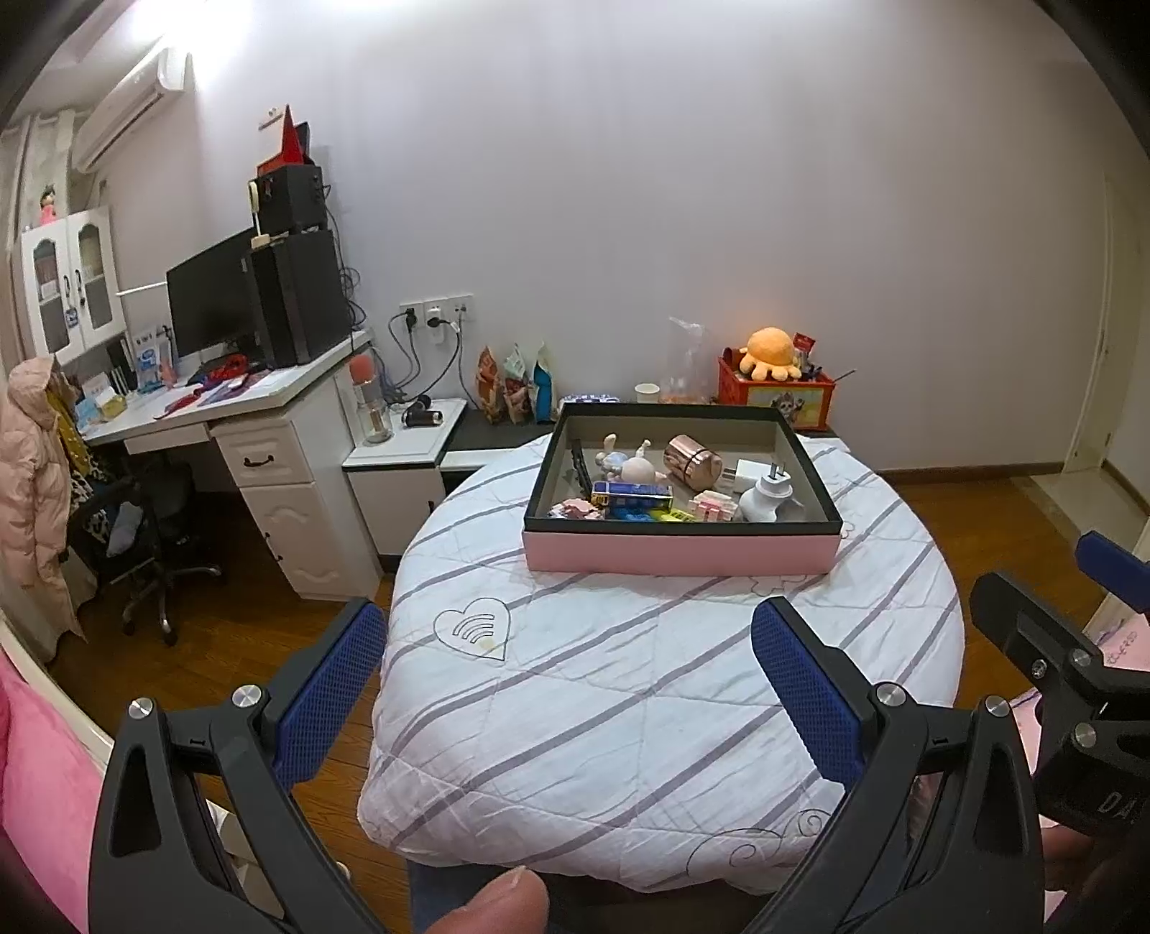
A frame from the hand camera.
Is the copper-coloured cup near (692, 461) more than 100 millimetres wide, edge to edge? no
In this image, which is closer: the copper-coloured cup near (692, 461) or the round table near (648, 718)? the round table
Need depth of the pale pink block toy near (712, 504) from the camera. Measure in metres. 0.396 metres
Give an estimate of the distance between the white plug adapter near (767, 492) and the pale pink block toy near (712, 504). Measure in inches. 2.2 inches
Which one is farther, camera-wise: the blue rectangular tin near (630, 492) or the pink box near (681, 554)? the blue rectangular tin
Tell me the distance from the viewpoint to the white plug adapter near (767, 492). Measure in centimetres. 39.1 centimetres
